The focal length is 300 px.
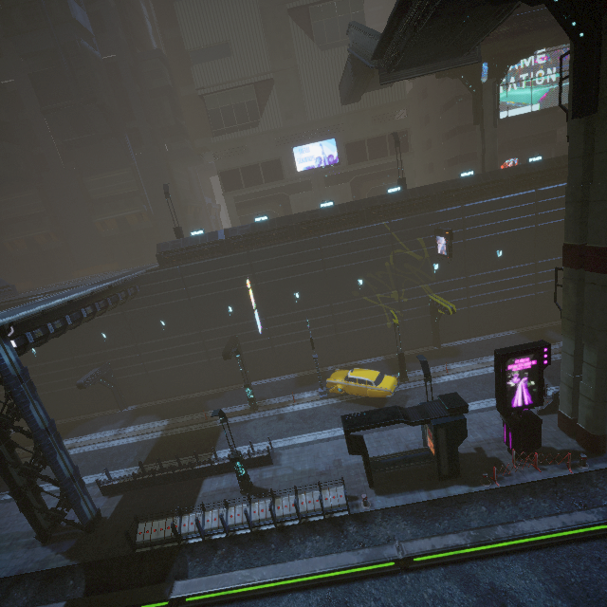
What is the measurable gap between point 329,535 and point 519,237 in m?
26.2

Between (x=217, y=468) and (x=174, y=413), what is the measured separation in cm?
992

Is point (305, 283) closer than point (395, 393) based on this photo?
No

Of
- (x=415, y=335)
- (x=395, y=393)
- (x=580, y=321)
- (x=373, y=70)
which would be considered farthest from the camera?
(x=415, y=335)

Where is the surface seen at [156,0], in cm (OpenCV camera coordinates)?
(-1711, -3516, 3522)

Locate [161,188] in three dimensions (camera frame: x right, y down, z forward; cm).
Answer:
(-1767, -1436, 3781)

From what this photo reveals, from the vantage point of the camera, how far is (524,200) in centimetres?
2473

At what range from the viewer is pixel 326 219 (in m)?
25.5

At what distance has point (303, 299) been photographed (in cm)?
2681

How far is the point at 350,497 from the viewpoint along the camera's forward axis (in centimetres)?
1529

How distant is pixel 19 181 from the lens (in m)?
35.0

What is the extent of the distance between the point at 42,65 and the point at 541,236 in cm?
5179

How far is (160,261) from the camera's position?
1021 inches

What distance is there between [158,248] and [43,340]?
12.0 meters

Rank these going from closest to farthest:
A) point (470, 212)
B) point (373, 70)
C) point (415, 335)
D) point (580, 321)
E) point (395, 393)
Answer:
point (580, 321) < point (395, 393) < point (373, 70) < point (470, 212) < point (415, 335)

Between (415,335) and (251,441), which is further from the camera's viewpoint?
(415,335)

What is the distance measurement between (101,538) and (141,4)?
62817mm

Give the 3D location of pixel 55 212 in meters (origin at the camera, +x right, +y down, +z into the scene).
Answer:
(-31.33, -11.44, 38.34)

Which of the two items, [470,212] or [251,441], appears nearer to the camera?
[251,441]

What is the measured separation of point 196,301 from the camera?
26.4 m

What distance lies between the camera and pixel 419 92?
40562 mm

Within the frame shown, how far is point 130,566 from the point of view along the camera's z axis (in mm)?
14727

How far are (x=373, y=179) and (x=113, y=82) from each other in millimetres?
32325
